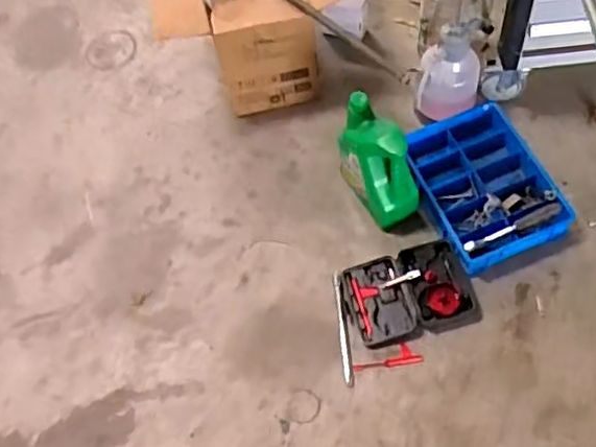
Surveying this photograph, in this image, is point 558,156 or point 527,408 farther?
point 558,156

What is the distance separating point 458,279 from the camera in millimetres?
1478

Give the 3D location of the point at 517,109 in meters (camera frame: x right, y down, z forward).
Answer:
(0.592, -0.309, 1.758)

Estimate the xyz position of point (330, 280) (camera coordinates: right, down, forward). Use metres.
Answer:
(0.075, 0.132, 1.530)

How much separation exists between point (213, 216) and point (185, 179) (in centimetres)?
14.6

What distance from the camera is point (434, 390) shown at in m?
1.401

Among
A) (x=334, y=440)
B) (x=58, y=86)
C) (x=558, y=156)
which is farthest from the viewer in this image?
(x=58, y=86)

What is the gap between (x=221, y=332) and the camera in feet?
4.884

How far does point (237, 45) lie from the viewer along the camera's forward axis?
61.84 inches

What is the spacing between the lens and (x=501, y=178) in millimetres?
1592

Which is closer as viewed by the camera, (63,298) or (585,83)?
(63,298)

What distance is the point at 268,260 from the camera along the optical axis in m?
1.569

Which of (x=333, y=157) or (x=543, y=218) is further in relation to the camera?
(x=333, y=157)

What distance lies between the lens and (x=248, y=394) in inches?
55.63

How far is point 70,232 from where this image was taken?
5.343 ft

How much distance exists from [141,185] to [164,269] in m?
0.249

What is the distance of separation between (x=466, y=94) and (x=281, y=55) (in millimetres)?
469

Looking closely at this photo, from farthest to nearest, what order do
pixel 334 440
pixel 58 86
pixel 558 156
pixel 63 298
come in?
pixel 58 86
pixel 558 156
pixel 63 298
pixel 334 440

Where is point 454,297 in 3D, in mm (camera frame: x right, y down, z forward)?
(345, 162, 1439)

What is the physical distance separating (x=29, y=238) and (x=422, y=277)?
0.941 metres

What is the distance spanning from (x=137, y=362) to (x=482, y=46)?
124.6 centimetres

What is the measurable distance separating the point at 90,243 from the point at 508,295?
99.4 cm

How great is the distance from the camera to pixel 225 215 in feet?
5.311
